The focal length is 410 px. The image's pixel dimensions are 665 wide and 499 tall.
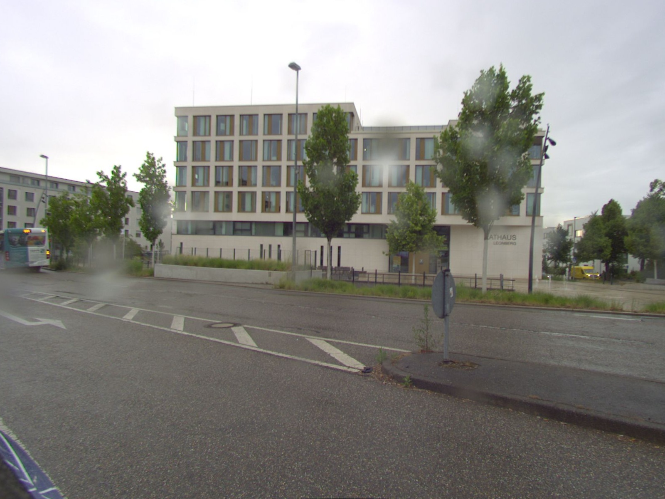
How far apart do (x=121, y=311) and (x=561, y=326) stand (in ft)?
35.2

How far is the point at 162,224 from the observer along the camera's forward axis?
87.5 ft

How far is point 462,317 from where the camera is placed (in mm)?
9976

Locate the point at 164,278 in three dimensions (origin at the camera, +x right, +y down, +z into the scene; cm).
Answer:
(-957, 164, 2399)

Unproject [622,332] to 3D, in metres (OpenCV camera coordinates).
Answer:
(5.45, 1.52, 7.65)

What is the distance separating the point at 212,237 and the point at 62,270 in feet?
75.6

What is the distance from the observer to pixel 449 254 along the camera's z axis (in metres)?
52.8

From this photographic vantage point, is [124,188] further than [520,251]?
No

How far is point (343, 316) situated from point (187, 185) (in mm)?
50187

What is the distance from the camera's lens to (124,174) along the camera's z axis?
3010 cm

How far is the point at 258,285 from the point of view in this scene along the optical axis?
1982 cm

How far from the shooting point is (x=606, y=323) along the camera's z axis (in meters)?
9.06

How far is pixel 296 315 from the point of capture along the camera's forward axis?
10.5m

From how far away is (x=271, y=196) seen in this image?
177ft

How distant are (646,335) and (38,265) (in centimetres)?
3444

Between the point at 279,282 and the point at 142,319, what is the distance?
852 cm

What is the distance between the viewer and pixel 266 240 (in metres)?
53.8

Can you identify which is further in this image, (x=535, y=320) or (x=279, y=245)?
(x=279, y=245)

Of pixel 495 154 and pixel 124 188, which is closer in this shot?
pixel 495 154

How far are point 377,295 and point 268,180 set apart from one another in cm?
4149

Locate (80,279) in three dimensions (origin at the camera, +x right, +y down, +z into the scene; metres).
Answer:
(-15.13, 1.75, 25.28)

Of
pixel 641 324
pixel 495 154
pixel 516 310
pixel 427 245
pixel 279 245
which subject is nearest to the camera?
pixel 641 324

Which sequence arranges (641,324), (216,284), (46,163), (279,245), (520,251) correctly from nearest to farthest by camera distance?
1. (641,324)
2. (216,284)
3. (46,163)
4. (520,251)
5. (279,245)
